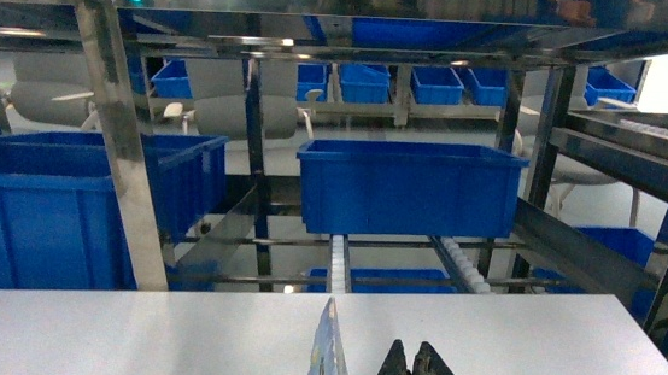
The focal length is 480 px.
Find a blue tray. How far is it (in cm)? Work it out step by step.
Pixel: (362, 186)
Edge pixels: (302, 186), (517, 191)
Size in the image = √((517 − 302)² + (191 − 186)²) = 215 px
True size ≈ 43.2 cm
Distance = focal length × true size / size in the image = 480 × 43.2 / 215 = 96.4 cm
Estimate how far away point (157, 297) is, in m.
0.562
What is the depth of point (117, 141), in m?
0.488
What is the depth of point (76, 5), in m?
0.427
